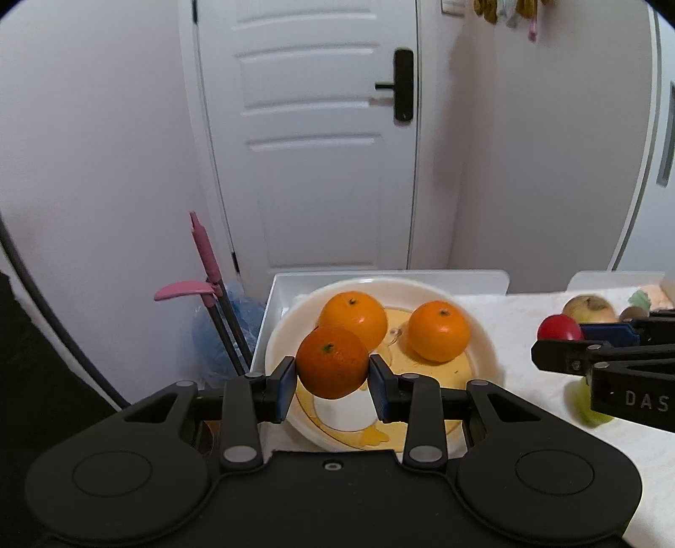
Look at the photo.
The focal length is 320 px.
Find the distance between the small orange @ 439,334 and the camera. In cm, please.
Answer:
Around 25.5 cm
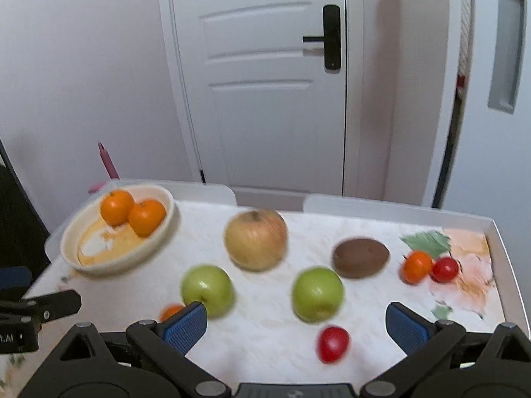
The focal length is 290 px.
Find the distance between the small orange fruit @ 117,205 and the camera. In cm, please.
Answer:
Around 39.4 cm
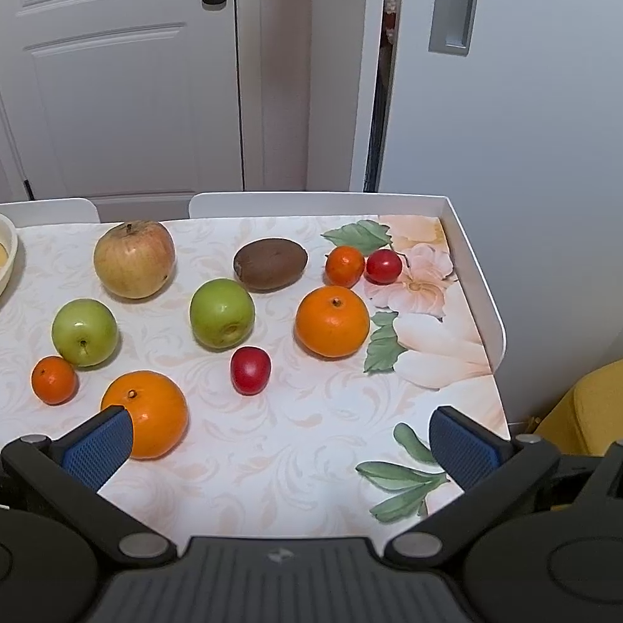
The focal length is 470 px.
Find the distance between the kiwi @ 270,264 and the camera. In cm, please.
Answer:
Around 40.5 cm
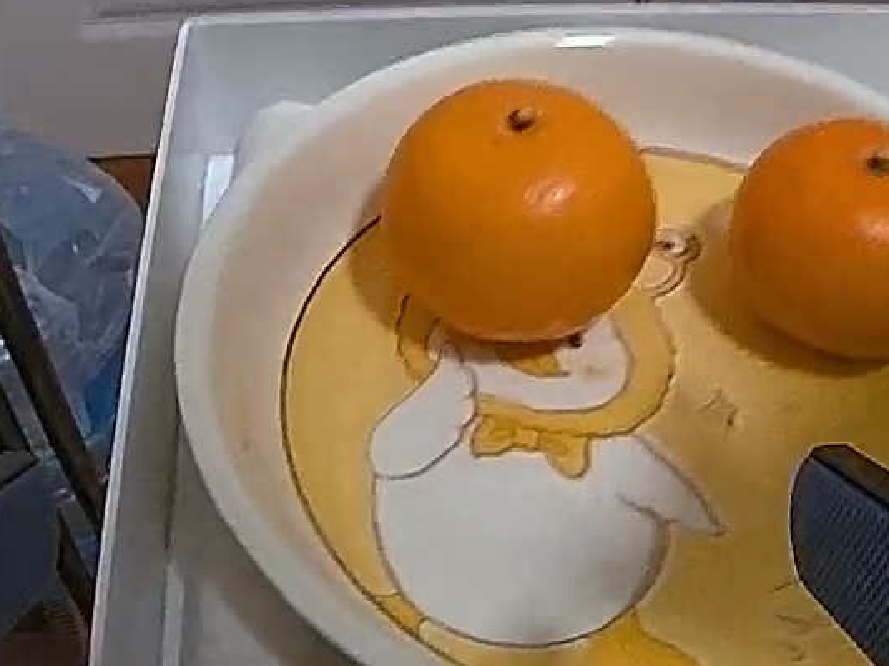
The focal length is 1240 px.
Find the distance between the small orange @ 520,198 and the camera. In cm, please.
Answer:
Around 25.7 cm
